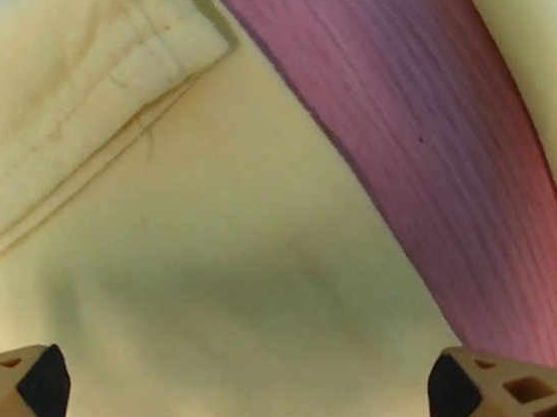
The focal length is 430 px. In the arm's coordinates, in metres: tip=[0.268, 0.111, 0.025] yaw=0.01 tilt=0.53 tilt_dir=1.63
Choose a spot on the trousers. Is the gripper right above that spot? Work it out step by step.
Trousers: at (206, 287)
Where the gripper would land: (262, 349)
Offset right in the picture ≈ -0.015 m
Offset up in the picture ≈ 0.018 m
Picture right, in the arm's axes = (cos(yaw), sin(yaw)) = (cos(0.01), sin(0.01)) = (1.000, 0.010)
Picture up, in the arm's axes = (-sin(yaw), cos(yaw)) = (-0.010, 1.000)
Move = offset right × picture right + offset up × picture up = -0.015 × (1.000, 0.010) + 0.018 × (-0.010, 1.000) = (-0.015, 0.018) m
Target = tip + move = (0.268, 0.111) + (-0.015, 0.018) = (0.253, 0.129) m
Distance to move = √((-0.015)² + 0.018²) = 0.023 m
Lined up (within 0.02 m)? 0.023 ≥ 0.02, so no
